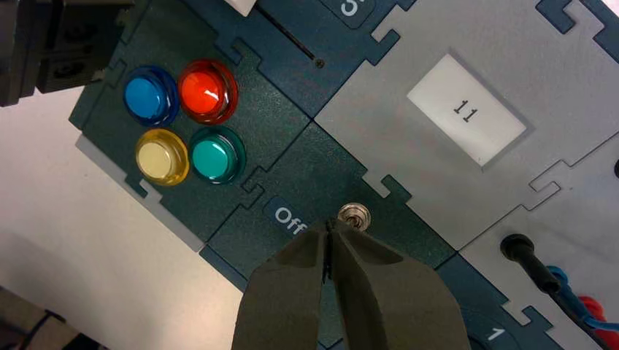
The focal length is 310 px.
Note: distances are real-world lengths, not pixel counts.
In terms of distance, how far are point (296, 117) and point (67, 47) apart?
90mm

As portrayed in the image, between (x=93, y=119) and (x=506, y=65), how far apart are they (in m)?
0.211

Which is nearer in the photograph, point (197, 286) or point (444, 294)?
point (444, 294)

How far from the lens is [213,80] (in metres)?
0.148

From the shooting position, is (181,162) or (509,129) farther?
(181,162)

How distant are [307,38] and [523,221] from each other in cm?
13.0

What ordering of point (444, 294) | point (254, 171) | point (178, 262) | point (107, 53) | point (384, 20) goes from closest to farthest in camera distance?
point (444, 294) < point (107, 53) < point (384, 20) < point (254, 171) < point (178, 262)

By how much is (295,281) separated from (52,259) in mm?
380

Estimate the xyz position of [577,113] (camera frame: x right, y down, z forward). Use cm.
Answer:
(11.1, -2.5, 12.7)

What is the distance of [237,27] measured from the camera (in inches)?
5.73

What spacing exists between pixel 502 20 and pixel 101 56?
0.147 metres

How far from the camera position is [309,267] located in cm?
8.7

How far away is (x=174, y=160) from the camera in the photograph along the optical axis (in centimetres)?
16.5

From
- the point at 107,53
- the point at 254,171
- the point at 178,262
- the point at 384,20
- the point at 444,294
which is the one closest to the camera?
the point at 444,294

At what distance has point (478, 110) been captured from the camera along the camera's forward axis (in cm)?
13.4

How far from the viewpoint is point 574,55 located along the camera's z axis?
0.398 ft

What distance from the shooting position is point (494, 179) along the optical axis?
140mm

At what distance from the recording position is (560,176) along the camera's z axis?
0.440 ft

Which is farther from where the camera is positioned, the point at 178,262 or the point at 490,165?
the point at 178,262

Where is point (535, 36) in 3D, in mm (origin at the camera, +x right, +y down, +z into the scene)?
(91, -55, 122)

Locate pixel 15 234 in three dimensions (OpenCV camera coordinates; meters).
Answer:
(-0.316, 0.066, 0.334)

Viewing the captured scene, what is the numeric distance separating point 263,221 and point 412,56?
0.110 metres

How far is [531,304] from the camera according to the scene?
15.2 centimetres
